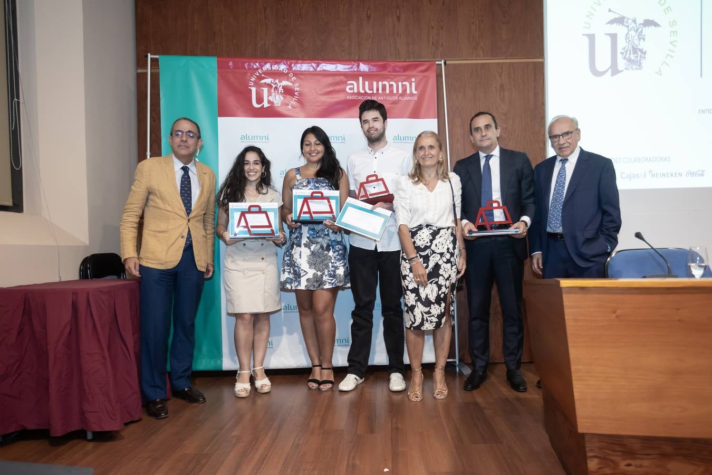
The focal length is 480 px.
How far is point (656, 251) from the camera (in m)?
1.84
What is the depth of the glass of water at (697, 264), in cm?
180.2
